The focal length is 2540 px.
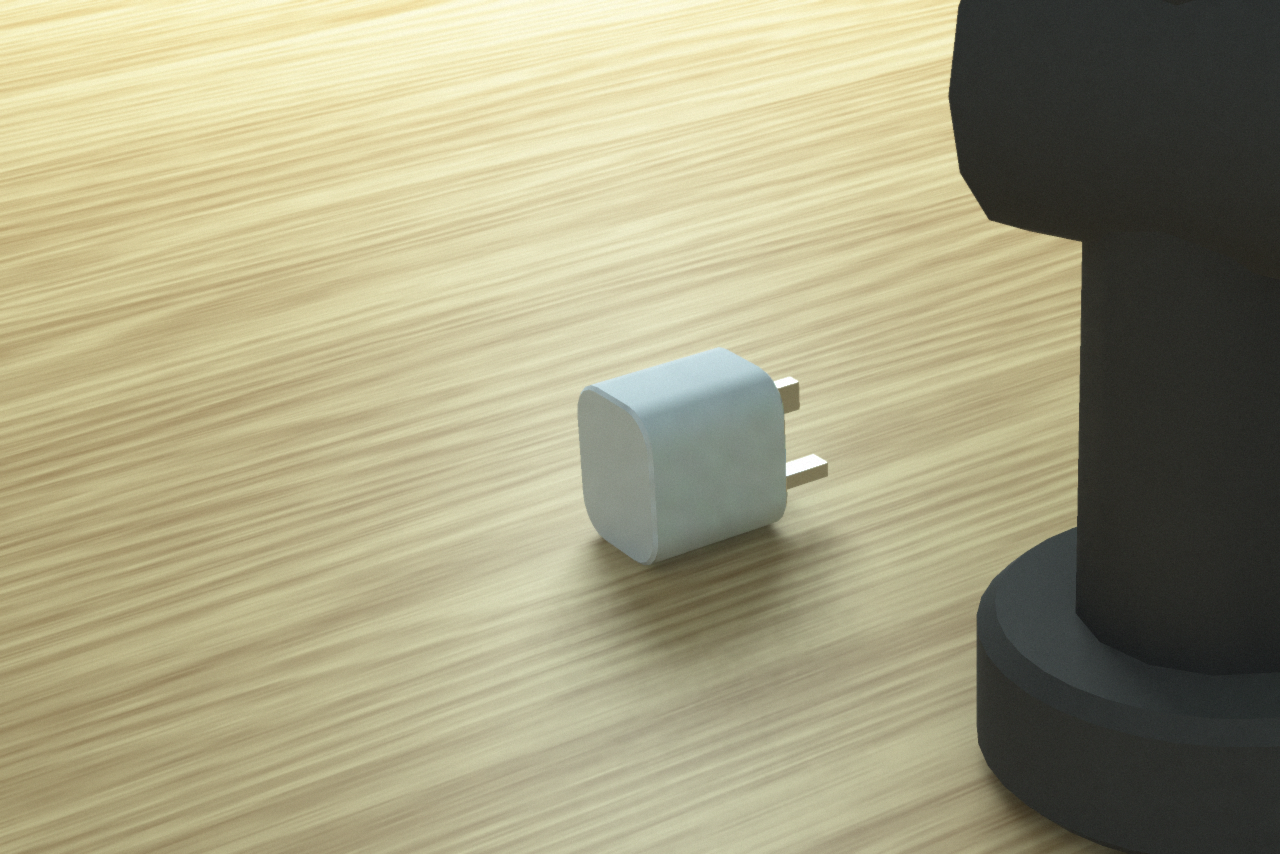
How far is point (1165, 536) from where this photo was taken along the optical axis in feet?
1.665

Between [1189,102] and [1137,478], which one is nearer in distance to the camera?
[1189,102]

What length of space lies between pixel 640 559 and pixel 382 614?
0.220 ft

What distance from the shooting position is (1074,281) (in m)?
0.812

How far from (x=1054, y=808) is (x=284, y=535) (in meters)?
0.241

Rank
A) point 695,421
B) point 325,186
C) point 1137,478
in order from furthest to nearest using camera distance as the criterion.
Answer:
point 325,186 > point 695,421 > point 1137,478

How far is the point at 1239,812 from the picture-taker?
504 millimetres

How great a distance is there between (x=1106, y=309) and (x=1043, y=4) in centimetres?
6.3

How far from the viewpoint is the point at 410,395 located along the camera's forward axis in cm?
75.7

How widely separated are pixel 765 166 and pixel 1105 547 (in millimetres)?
433

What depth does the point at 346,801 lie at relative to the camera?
21.86 inches

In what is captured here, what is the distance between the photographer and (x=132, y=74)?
42.98 inches

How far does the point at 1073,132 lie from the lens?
0.477m

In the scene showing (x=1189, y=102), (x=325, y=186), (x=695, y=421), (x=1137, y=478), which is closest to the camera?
(x=1189, y=102)

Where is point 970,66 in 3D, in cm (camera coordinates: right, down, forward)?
(6.3, -6.9, 48.7)

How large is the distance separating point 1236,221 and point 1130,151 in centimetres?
2.3

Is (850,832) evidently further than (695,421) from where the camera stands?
No

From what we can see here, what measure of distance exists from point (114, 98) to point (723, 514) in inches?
19.85

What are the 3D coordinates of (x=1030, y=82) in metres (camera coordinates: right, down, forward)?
(0.074, -0.065, 0.480)

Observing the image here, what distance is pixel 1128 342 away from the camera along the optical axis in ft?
1.633

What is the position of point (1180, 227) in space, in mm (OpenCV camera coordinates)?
(102, -37, 477)

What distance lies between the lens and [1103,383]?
0.507 m
